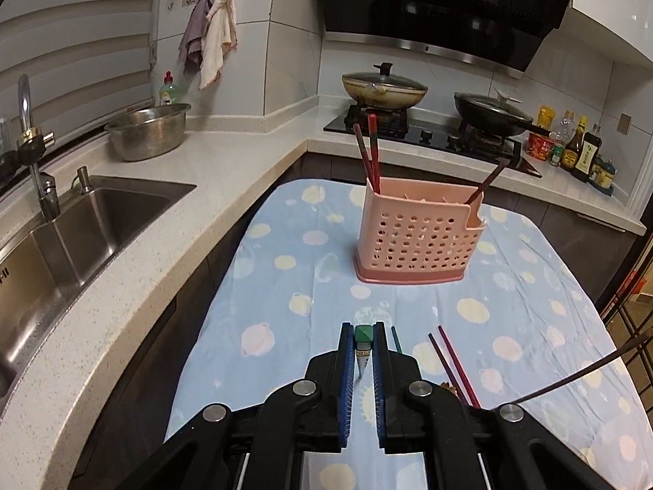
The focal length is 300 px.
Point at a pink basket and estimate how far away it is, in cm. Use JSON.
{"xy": [419, 233], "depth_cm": 39.8}
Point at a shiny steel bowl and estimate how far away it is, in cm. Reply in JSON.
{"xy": [150, 131], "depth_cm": 56.4}
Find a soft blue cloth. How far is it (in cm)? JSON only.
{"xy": [520, 322], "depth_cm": 41.1}
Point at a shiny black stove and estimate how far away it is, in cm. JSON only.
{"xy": [467, 141], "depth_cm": 101.8}
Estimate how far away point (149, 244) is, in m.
0.348
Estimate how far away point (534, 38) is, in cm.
78.5
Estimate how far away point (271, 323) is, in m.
0.354
